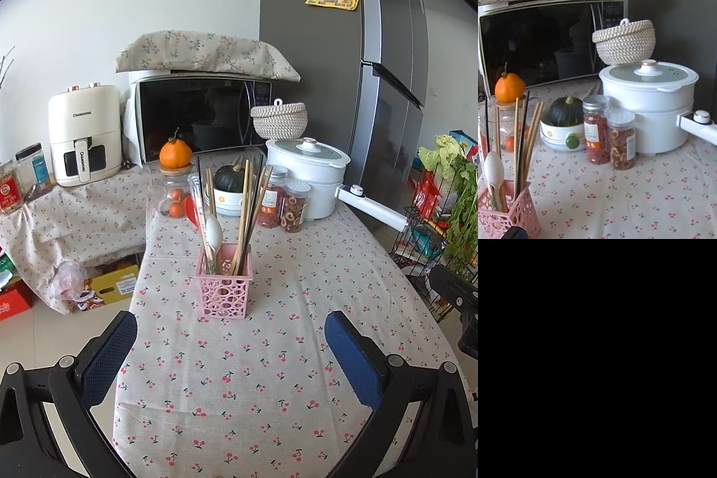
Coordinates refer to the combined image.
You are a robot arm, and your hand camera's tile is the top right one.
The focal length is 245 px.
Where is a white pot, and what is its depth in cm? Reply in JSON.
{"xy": [649, 105], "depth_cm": 50.2}
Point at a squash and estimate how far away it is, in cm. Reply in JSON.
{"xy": [565, 111], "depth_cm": 57.4}
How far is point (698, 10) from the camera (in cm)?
66.2
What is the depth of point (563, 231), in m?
0.391
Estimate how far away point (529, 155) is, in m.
0.337
